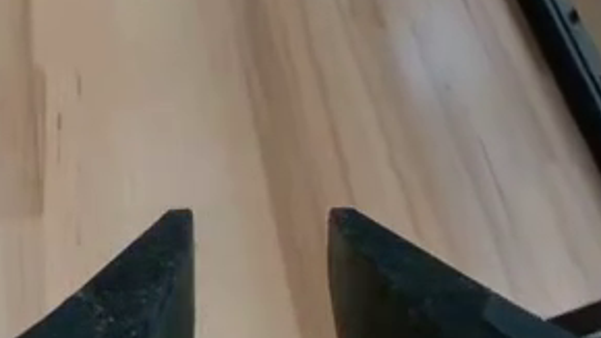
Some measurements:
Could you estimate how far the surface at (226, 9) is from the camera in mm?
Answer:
approximately 379 mm
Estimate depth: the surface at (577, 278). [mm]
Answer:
approximately 433 mm
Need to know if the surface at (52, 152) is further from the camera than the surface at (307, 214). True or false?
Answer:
false
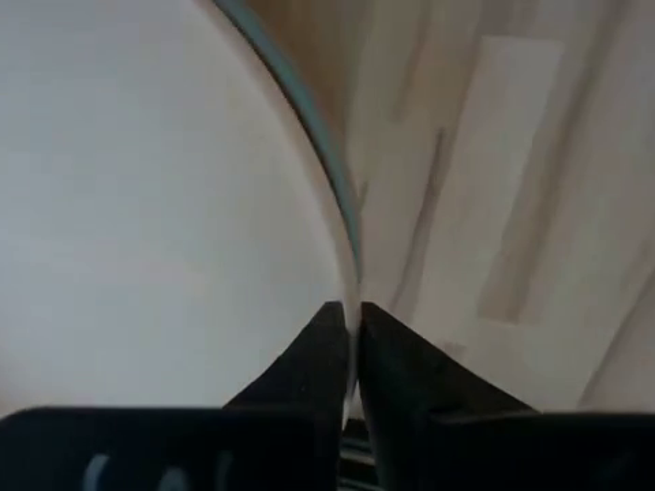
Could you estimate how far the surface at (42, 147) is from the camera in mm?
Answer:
approximately 126 mm
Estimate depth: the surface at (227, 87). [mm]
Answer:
approximately 107 mm
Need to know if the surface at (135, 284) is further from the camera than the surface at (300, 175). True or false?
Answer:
true
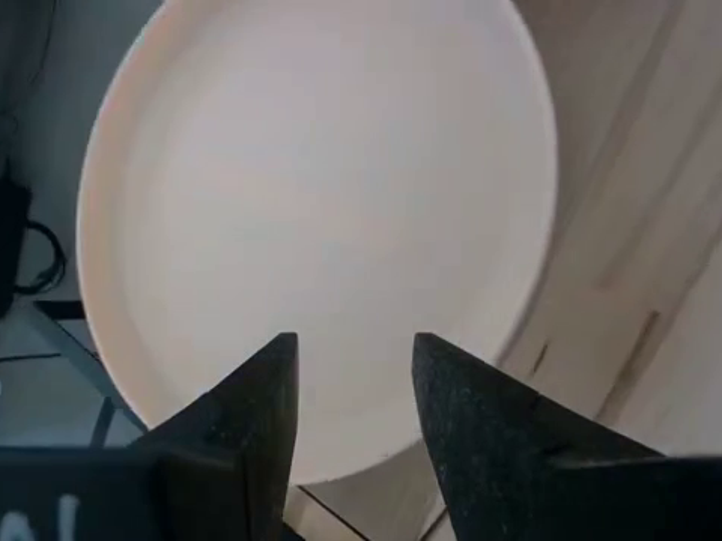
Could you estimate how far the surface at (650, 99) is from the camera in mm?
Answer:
approximately 269 mm
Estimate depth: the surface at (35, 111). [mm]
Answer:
approximately 1789 mm
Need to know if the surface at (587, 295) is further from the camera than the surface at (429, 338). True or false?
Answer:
true
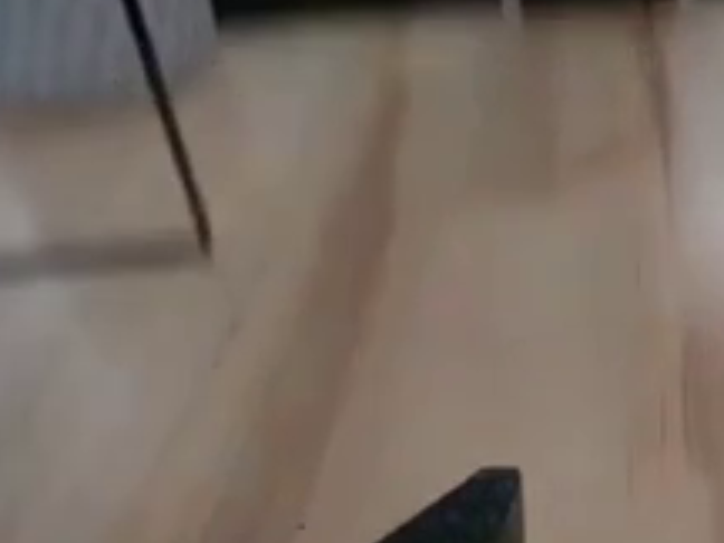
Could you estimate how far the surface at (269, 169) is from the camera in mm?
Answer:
approximately 526 mm
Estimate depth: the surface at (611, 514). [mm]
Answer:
approximately 286 mm
